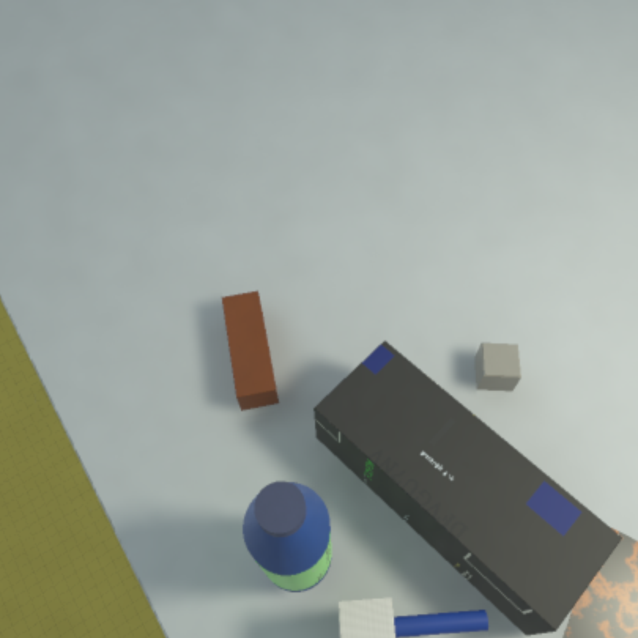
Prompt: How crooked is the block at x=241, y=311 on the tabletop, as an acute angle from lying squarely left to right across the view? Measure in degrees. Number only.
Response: 79

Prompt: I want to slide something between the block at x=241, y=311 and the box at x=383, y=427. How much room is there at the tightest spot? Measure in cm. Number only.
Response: 5

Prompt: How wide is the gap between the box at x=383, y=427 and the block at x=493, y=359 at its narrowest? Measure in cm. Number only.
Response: 5

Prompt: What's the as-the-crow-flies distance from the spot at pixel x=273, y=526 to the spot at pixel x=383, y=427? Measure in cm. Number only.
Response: 16

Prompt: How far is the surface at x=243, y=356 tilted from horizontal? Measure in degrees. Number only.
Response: 0

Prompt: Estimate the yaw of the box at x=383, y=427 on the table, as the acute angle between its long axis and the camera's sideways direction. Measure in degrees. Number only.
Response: 45

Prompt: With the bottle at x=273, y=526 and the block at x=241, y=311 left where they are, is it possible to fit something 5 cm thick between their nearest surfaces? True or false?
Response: True

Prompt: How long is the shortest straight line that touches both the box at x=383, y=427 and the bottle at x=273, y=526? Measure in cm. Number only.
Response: 6

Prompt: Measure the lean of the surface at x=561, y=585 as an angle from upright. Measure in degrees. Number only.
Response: 90

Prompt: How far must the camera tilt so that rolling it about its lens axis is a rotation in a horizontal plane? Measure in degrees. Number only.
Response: 29

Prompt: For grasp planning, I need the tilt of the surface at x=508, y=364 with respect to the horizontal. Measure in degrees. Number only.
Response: 0

